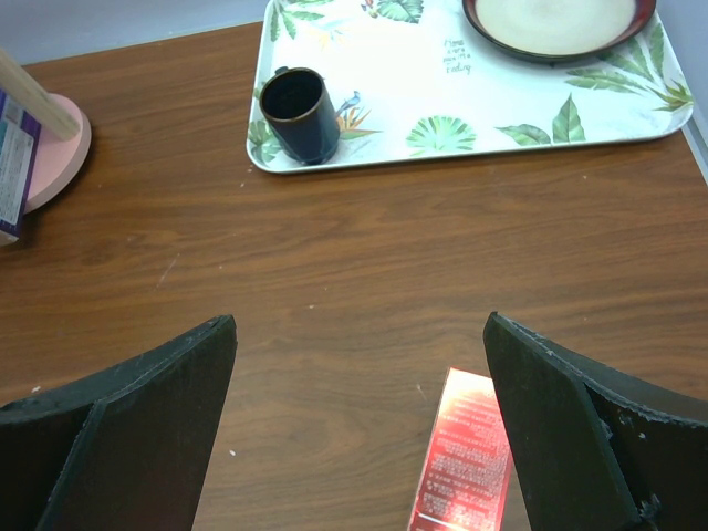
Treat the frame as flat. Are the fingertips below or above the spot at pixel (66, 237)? In the frame, the fingertips are below the spot at pixel (66, 237).
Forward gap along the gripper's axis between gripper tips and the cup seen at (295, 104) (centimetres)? The cup seen at (295, 104): 32.4 centimetres.
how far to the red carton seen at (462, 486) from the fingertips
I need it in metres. Distance is 0.200 metres.
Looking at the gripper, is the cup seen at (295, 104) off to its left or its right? The cup seen at (295, 104)? left.
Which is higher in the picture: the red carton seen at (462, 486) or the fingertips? In the picture, the fingertips appear higher than the red carton seen at (462, 486).
